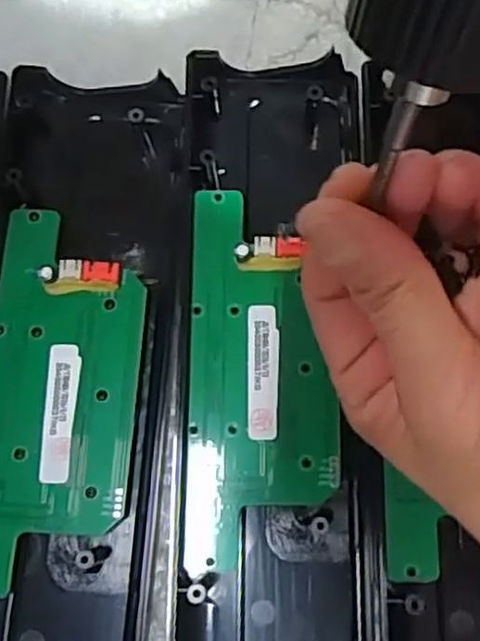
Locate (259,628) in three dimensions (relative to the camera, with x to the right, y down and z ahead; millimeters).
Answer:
(7, 107, 228)

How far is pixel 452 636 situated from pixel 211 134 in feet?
0.70

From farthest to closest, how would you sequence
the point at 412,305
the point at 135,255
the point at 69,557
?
the point at 135,255, the point at 69,557, the point at 412,305

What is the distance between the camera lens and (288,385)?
242mm

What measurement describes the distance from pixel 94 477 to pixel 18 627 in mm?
56

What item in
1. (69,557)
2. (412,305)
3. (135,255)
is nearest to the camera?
(412,305)

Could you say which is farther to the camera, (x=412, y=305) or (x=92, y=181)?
(x=92, y=181)

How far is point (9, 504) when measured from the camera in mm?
235

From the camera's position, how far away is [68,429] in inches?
9.50

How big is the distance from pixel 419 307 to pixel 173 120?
168 mm

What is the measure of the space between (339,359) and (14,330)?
0.13 m

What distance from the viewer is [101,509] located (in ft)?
0.77

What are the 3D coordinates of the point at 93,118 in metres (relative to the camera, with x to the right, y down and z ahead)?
(-0.059, -0.082, 0.280)

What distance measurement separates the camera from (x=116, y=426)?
0.24 metres

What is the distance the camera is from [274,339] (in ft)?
0.81

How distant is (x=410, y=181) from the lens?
0.470ft

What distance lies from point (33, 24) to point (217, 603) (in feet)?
0.81

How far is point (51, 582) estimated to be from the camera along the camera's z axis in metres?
0.23

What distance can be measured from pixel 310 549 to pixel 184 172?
154 millimetres

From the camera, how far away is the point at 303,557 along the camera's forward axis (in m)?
0.23

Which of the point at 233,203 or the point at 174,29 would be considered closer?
the point at 233,203

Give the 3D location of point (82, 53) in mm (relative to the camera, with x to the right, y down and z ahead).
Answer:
(-66, -112, 291)

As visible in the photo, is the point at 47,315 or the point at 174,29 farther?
the point at 174,29
